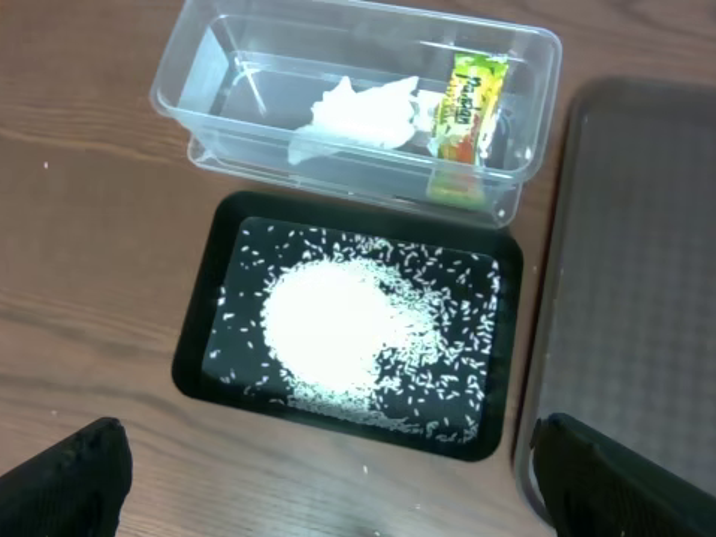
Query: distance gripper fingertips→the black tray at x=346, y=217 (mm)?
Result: The fingertips are 362 mm from the black tray at x=346, y=217.
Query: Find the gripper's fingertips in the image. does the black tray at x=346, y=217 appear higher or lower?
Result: The black tray at x=346, y=217 is higher in the image.
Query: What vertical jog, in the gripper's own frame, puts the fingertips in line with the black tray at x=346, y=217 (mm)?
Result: In the gripper's frame, the vertical correction needed to align with the black tray at x=346, y=217 is 81 mm down.
